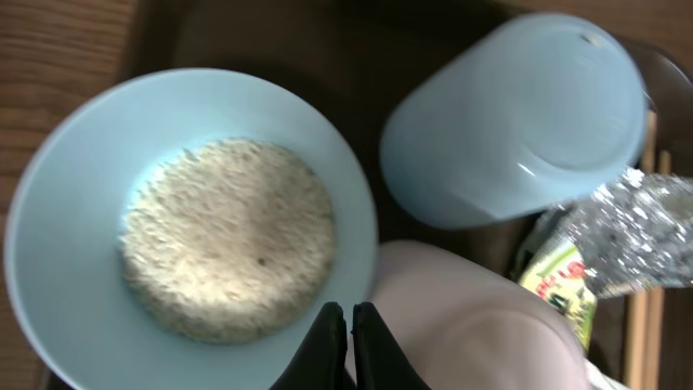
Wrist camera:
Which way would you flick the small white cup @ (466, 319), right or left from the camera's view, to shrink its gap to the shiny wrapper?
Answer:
Right
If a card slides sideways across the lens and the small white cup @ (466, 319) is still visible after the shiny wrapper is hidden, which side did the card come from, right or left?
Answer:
Right
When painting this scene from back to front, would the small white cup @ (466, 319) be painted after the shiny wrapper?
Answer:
Yes
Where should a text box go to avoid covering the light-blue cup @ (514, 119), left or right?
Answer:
Left
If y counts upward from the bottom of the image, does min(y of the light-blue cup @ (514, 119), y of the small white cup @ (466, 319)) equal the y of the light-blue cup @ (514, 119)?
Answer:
No
